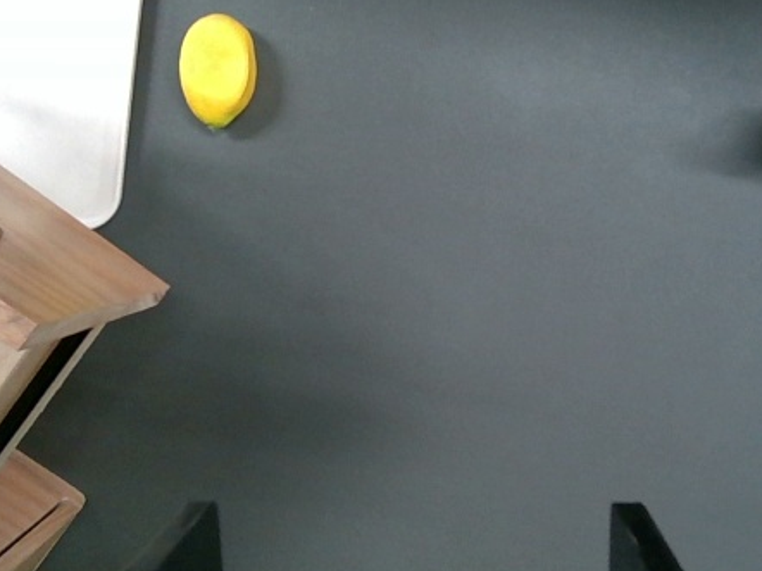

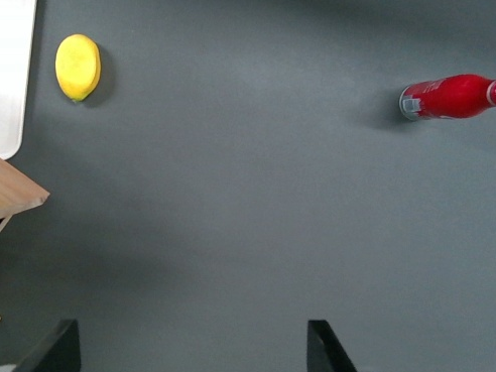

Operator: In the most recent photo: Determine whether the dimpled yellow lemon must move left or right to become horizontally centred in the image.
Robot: right
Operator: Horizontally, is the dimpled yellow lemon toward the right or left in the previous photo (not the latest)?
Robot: left
